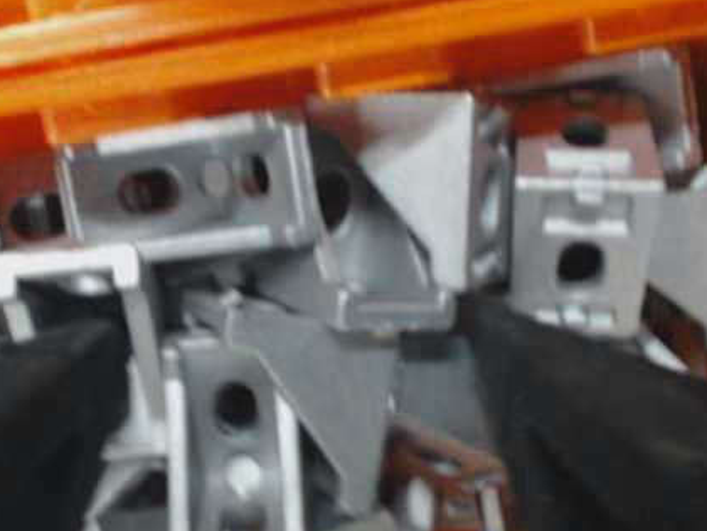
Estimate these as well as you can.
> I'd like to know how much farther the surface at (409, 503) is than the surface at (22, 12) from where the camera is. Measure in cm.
3.7 centimetres.
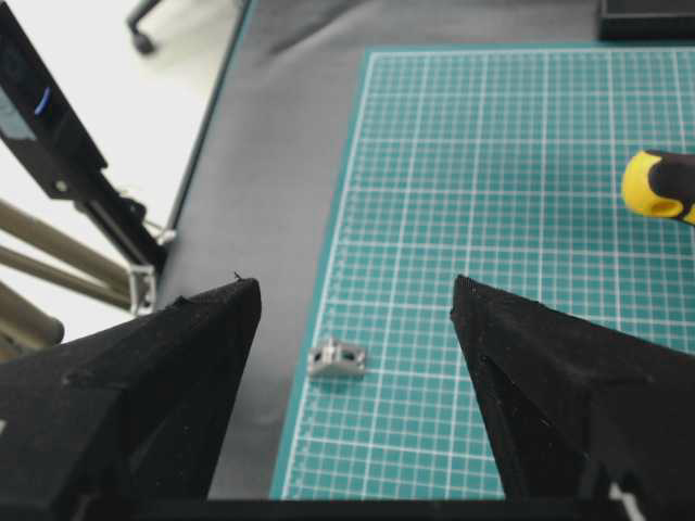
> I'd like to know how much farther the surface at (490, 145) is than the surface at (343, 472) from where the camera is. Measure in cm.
10.8 centimetres.
